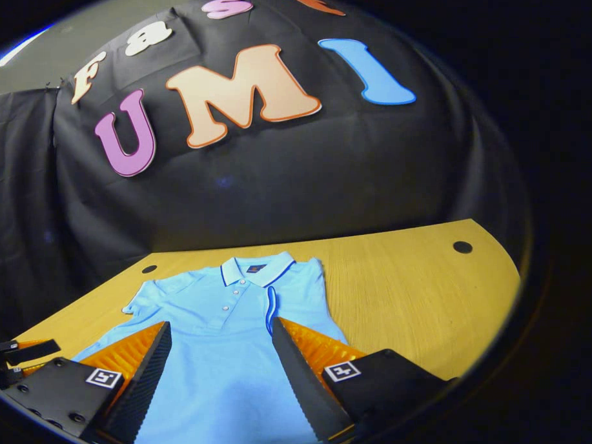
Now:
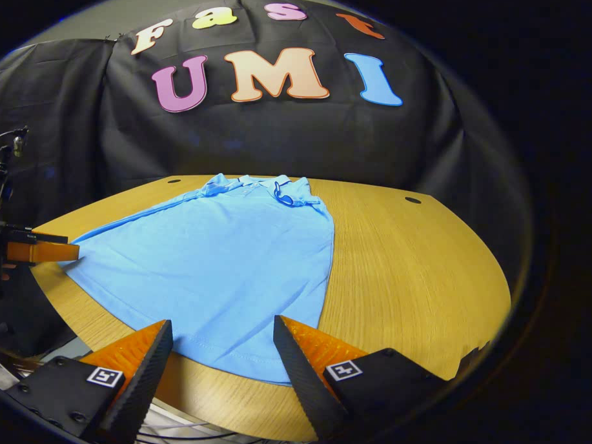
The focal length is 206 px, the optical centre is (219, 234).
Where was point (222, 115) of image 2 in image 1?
[183, 173]
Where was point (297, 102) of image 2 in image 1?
[280, 128]
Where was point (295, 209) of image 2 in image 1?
hidden
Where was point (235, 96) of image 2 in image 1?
[191, 140]
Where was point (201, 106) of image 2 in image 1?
[155, 164]
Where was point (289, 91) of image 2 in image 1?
[263, 113]
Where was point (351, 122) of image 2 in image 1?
[363, 140]
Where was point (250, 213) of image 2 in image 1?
[232, 381]
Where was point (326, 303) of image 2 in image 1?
out of view
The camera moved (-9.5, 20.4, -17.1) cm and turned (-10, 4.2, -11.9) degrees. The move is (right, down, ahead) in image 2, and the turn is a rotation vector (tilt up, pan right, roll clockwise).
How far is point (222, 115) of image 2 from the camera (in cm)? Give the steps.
Same point in image 1: (183, 173)
Lens distortion: too large to triangulate
Estimated depth ~ 66.9 cm
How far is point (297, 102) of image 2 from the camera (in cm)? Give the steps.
Same point in image 1: (280, 128)
Lens distortion: too large to triangulate
Estimated depth ~ 53.9 cm
